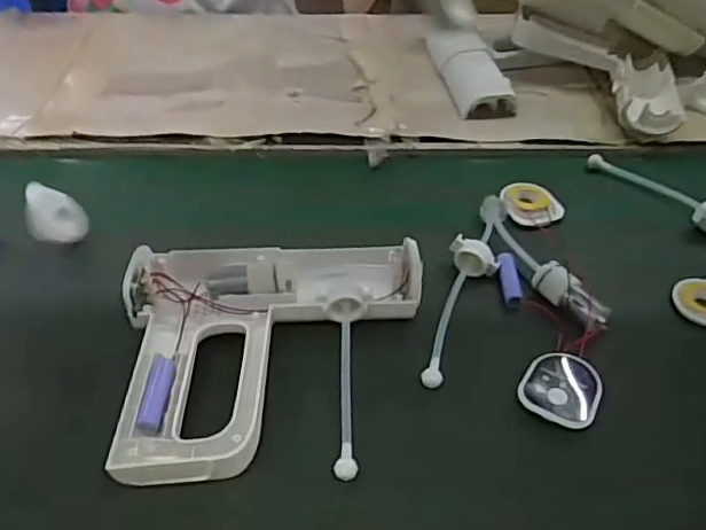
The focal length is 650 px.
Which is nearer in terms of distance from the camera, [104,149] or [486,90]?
[104,149]

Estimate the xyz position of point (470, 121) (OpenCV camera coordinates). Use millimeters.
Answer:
(125, -154, 690)

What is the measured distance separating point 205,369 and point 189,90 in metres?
0.43

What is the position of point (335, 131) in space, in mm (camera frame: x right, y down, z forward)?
(-18, -138, 669)

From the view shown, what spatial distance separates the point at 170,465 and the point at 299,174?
313 mm

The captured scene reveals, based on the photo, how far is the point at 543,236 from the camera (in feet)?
1.85

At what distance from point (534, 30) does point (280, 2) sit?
42.5 cm

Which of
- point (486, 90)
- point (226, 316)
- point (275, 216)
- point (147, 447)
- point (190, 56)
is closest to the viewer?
point (147, 447)

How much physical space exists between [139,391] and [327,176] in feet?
0.93

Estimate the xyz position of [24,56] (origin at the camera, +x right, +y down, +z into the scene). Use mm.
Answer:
(-410, -260, 808)

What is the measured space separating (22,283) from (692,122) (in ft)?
2.19

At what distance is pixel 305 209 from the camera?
59.1 centimetres

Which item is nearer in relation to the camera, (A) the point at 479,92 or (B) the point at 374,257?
(B) the point at 374,257

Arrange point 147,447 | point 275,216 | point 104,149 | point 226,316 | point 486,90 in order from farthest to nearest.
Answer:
point 486,90, point 104,149, point 275,216, point 226,316, point 147,447

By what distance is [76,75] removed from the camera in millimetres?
782

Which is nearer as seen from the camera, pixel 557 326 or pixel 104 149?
pixel 557 326

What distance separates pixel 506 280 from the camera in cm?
51.8

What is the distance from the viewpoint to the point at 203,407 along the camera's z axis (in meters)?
0.43

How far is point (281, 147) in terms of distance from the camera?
648mm

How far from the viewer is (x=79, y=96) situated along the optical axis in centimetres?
75.0

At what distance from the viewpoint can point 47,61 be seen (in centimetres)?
80.2

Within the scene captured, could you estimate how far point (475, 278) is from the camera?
0.53 metres

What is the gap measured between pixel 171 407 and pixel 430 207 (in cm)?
28.9
